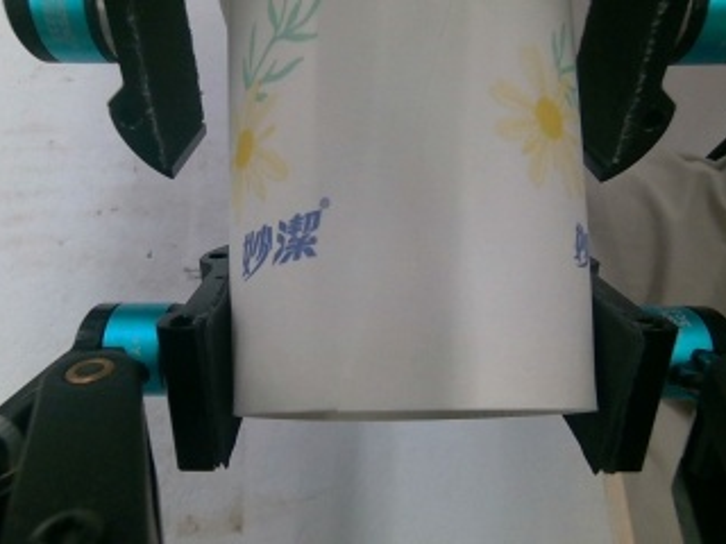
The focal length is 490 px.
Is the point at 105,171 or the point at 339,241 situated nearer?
the point at 339,241

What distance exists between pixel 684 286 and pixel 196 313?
0.39 meters

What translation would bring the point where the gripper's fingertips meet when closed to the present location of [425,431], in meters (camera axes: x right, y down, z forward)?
(0.018, 0.055, 0.080)

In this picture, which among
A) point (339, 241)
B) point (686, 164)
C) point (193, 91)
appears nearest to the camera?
point (339, 241)

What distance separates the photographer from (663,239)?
0.38 meters

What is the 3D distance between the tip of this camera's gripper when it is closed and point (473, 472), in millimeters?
110

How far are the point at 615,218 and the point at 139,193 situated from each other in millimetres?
335

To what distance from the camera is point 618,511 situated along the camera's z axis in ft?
0.64

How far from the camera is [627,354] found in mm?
65

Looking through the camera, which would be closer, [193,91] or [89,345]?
[89,345]

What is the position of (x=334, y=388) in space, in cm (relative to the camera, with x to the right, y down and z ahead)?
(-0.3, 1.3, 5.4)

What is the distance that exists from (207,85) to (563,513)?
0.796 feet

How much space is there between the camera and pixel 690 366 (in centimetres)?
7.0

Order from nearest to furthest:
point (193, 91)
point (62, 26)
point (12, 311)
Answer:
point (62, 26), point (193, 91), point (12, 311)

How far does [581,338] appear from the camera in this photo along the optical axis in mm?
63

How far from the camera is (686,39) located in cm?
8.4

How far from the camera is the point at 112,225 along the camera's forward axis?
0.685 feet

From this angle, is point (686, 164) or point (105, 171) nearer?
point (105, 171)

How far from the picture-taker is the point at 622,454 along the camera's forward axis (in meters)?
0.07

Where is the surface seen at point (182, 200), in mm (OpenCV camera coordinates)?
(-80, -32, 216)

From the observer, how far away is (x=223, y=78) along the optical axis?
238 millimetres

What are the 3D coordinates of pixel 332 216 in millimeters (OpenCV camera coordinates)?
(-4, -6, 56)

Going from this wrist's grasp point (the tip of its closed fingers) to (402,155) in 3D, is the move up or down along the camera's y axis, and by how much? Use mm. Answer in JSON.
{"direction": "up", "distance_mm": 21}

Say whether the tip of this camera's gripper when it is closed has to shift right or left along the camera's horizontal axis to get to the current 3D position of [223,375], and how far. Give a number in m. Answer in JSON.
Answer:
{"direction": "left", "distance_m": 0.026}

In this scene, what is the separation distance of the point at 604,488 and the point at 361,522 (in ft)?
0.32

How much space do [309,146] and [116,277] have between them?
17.4 cm

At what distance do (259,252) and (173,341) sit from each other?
0.02m
